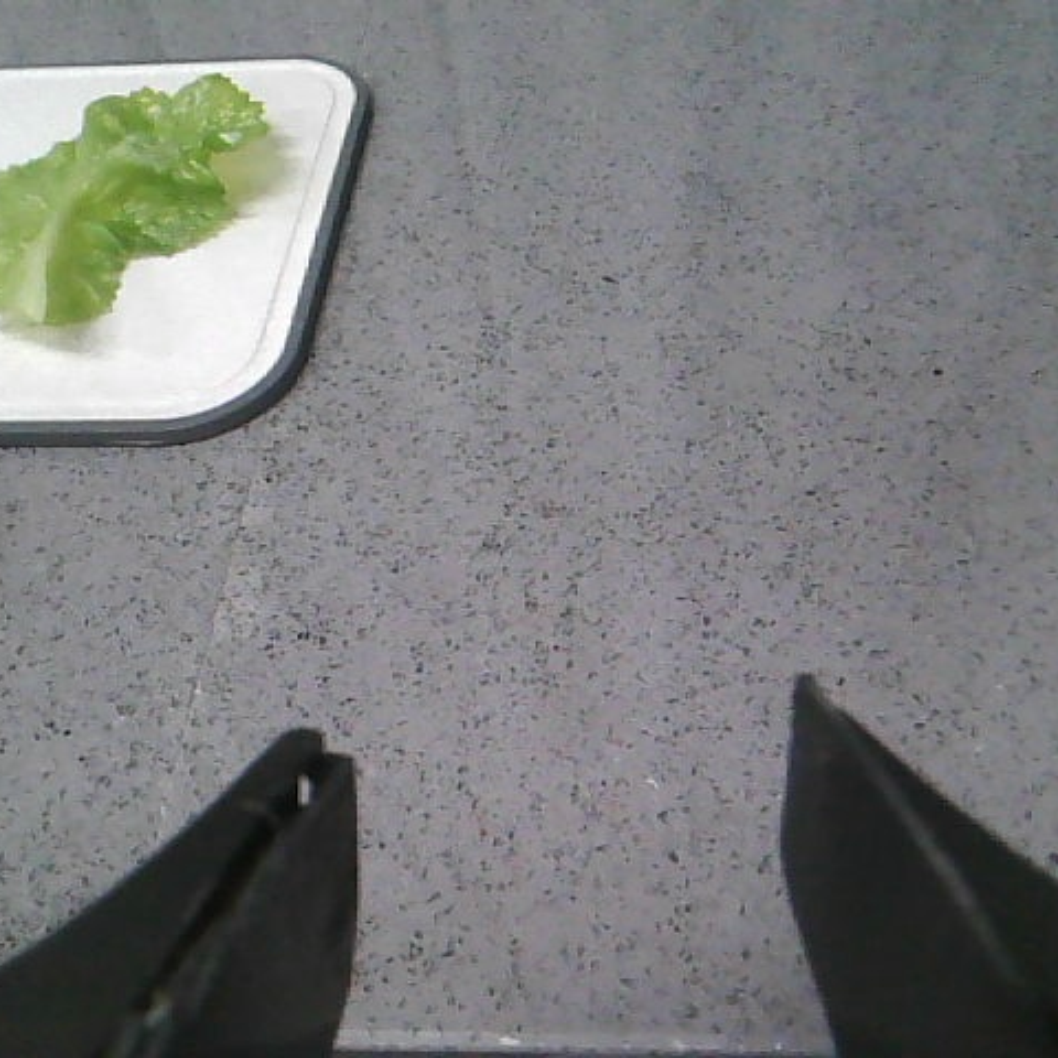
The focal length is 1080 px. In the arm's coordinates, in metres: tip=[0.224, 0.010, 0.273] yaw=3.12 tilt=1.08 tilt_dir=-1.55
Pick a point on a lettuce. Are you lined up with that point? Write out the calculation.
Lettuce: pixel (120, 192)
Where the gripper would land, going straight down: below the image
Offset right in the image ~ -0.188 m
Offset up in the image ~ 0.335 m
Image right, in the arm's axes = (cos(yaw), sin(yaw)) = (cos(3.12), sin(3.12)) = (-1.000, 0.022)
Image up, in the arm's axes = (-sin(yaw), cos(yaw)) = (-0.022, -1.000)
Move = offset right * image right + offset up * image up = -0.188 * (-1.000, 0.022) + 0.335 * (-0.022, -1.000) = (0.181, -0.339) m
Target = tip + move = (0.224, 0.010) + (0.181, -0.339) = (0.405, -0.329) m
Distance to move = sqrt(0.181**2 + (-0.339)**2) = 0.384 m
Lined up (within 0.02 m)? 0.384 >= 0.02, so no
